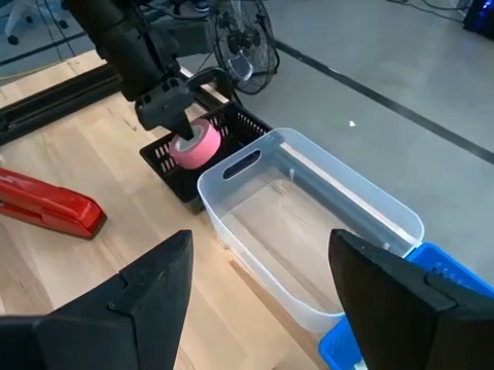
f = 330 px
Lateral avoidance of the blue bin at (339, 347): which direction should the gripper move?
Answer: left
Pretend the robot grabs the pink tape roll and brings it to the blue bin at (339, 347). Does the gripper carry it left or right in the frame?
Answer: right
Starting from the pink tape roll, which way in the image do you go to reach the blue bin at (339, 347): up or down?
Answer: down
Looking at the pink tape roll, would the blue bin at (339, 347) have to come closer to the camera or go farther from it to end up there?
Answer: farther
